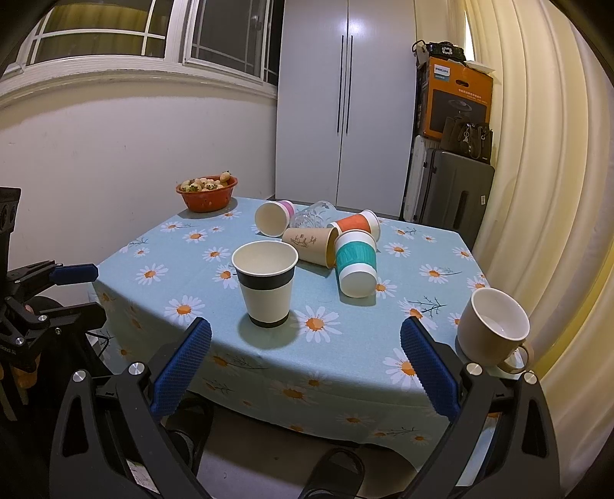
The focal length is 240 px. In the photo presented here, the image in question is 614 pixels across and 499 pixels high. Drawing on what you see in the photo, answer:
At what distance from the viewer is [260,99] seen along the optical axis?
1329mm

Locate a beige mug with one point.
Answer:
(493, 328)

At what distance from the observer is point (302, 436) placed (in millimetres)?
479

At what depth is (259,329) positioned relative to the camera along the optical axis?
283mm

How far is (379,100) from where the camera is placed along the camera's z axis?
131.4cm

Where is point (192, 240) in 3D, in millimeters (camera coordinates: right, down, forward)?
(-244, -34, 477)

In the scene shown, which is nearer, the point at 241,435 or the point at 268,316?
the point at 268,316

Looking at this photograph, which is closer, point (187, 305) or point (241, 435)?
point (187, 305)

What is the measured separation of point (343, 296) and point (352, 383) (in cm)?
14.4

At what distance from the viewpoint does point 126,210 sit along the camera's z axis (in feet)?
2.130

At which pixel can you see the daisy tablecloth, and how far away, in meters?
(422, 292), 0.355 meters

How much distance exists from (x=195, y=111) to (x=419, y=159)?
52.45 inches

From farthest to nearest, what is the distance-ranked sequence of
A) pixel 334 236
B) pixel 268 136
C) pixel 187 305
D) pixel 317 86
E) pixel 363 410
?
pixel 268 136
pixel 317 86
pixel 334 236
pixel 187 305
pixel 363 410

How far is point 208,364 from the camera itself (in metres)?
0.298

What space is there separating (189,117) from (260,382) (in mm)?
1047

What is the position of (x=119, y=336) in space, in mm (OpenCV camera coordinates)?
(-388, 169, 363)

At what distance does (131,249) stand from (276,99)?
1.631 metres

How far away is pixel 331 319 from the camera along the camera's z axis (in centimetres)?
30.4

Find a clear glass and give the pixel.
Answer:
(313, 213)

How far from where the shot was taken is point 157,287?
335 mm
